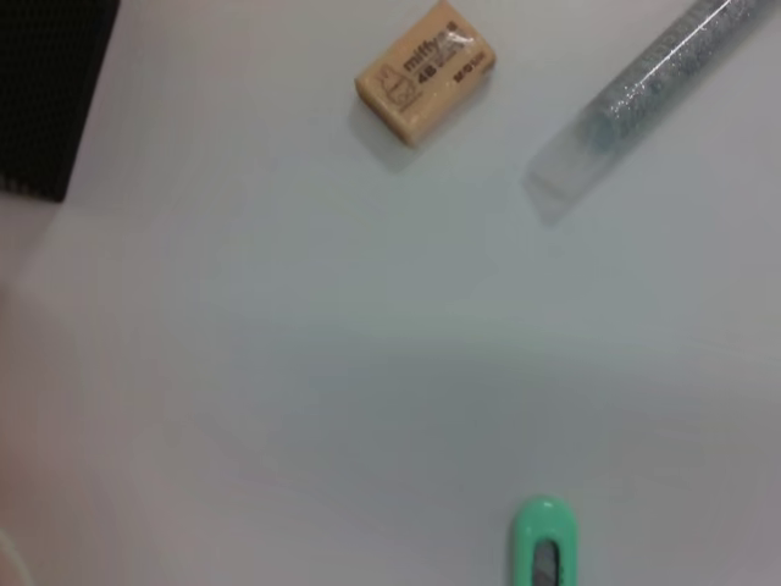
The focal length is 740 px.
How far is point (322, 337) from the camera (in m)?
0.204
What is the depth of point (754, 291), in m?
0.199
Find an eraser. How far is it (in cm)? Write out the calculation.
Pixel: (437, 64)
Opposite edges: (380, 116), (474, 29)
Span in pixels = √((474 − 380)² + (116 − 29)²) = 128 px
Actual span ≈ 3.4 cm
Depth = focal length × actual span ÷ span in pixels = 740 × 3.4 ÷ 128 = 19.7 cm
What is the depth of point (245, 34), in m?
0.218
